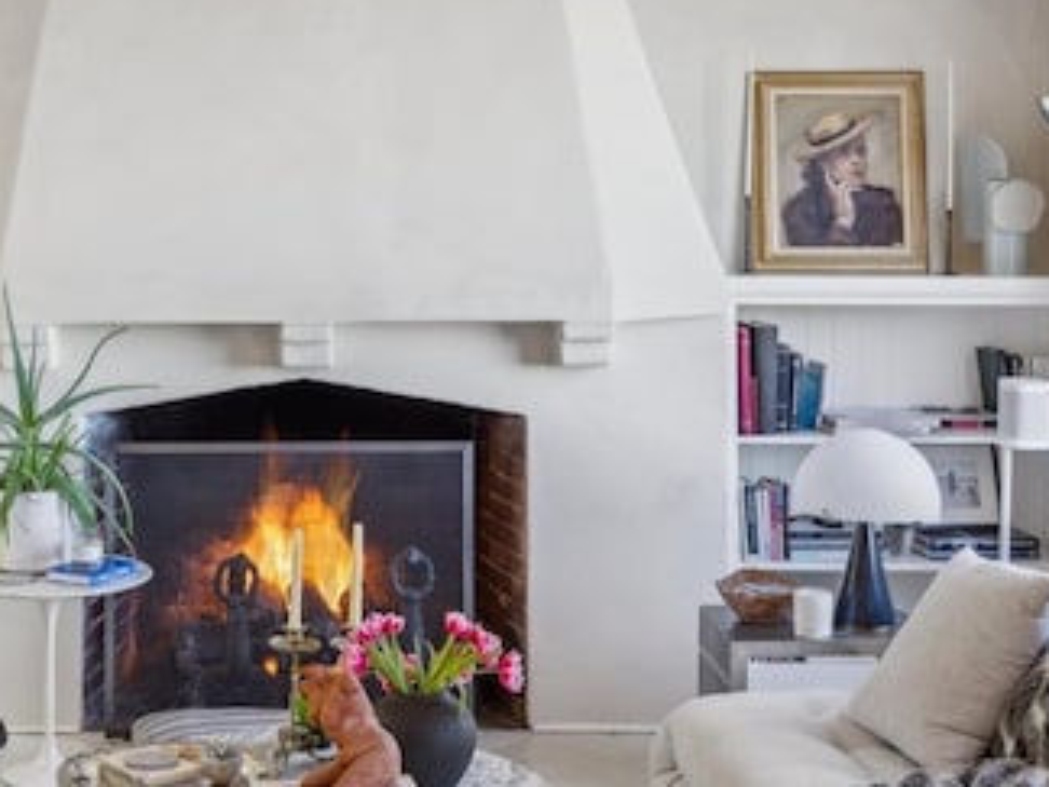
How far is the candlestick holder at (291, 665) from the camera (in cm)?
342.5
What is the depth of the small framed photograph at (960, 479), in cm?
555.5
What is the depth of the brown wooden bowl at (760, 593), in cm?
467.6
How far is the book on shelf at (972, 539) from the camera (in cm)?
546.1
